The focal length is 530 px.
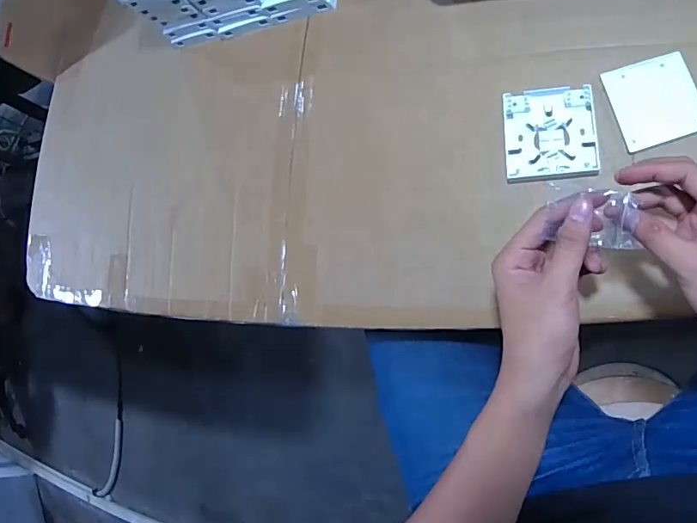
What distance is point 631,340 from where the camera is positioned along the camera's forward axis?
1.067m

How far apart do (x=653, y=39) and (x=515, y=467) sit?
0.423 m

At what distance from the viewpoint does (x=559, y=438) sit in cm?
46.1

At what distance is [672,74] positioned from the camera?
41.2 cm

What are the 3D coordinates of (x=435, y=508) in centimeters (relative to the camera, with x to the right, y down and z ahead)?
(5.4, 19.2, 37.7)

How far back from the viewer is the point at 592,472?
0.418 metres

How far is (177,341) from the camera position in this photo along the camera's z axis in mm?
1572

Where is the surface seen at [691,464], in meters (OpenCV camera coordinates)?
(0.283, 0.194, 0.373)

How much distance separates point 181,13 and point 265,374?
3.257 feet

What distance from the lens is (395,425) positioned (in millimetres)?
561

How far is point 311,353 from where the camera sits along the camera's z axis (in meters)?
1.330

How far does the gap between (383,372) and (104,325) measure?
146.7 centimetres

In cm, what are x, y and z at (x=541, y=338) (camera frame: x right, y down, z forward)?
(12.8, 5.4, 34.1)

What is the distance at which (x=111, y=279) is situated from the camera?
0.707 meters

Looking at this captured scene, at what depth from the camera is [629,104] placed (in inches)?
16.81
